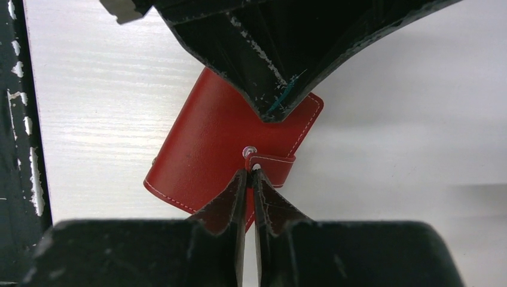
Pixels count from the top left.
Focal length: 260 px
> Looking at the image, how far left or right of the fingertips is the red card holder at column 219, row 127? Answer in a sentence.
Measured left/right from the fingertips, the red card holder sits 0.7 in to the left.
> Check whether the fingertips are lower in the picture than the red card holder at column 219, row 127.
Yes.
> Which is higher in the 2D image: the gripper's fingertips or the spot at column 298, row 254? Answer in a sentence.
In the 2D image, the gripper's fingertips appear higher than the spot at column 298, row 254.
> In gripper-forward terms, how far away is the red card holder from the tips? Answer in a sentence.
Moving straight along its axis, the tool tip reaches the level of the red card holder after 1.0 in.
